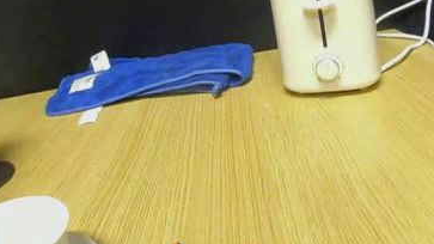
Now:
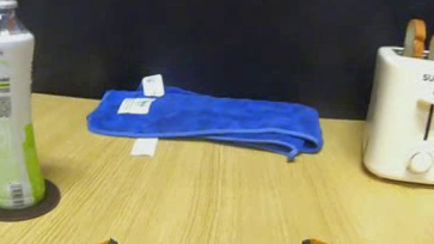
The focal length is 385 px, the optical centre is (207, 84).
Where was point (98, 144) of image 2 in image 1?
[52, 123]
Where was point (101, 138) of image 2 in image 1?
[55, 118]
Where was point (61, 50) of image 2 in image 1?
[15, 52]
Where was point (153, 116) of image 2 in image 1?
[97, 88]
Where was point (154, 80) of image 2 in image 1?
[100, 57]
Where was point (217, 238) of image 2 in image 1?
[132, 170]
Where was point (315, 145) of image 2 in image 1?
[240, 77]
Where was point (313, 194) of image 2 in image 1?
[234, 122]
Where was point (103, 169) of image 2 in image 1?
[53, 143]
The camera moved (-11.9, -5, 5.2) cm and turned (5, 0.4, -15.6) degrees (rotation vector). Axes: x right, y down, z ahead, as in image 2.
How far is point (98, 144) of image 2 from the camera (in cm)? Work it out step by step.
In image 1: (52, 123)
Lens distortion: too large to triangulate
Depth by eye ≈ 55.6 cm
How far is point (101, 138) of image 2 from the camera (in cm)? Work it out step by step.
In image 1: (55, 118)
Lens distortion: too large to triangulate
Depth by eye ≈ 58.1 cm
